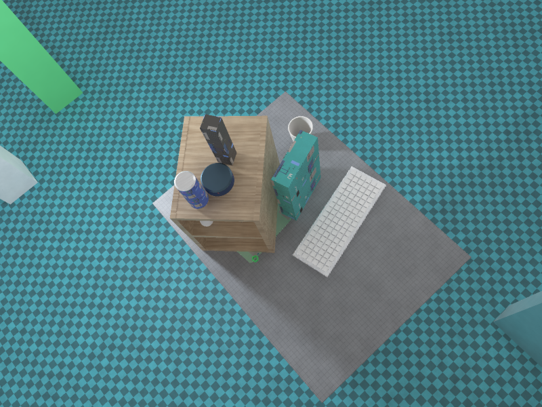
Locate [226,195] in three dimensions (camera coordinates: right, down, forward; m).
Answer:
(-0.117, -0.022, 1.275)

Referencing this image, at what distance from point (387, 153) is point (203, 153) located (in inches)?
56.78

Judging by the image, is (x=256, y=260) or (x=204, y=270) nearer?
(x=256, y=260)

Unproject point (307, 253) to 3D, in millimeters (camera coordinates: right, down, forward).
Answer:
(114, 157, 1519)

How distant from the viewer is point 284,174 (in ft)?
4.34

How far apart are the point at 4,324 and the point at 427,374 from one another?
208.5 cm

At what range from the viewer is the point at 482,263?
2.27 meters

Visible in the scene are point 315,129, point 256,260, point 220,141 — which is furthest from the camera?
point 315,129

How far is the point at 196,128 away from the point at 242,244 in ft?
1.35

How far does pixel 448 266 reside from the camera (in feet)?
4.80

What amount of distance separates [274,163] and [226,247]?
31.5cm

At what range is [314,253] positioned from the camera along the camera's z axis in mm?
1513

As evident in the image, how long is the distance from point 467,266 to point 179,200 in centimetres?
156.0

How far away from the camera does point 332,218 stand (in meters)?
1.55

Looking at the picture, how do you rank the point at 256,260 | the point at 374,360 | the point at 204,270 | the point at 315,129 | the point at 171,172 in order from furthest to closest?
the point at 171,172 → the point at 204,270 → the point at 374,360 → the point at 315,129 → the point at 256,260

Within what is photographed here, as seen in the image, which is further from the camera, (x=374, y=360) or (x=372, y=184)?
(x=374, y=360)

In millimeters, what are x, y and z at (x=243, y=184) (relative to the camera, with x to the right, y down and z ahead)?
(-73, -49, 1279)

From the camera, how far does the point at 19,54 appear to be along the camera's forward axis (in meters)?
2.45

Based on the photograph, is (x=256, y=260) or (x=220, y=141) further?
(x=256, y=260)

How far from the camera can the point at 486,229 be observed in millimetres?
2321

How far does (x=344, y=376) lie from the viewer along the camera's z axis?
1.39 meters

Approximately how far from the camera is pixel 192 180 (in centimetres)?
115.3

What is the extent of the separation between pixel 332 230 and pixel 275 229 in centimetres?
18.2
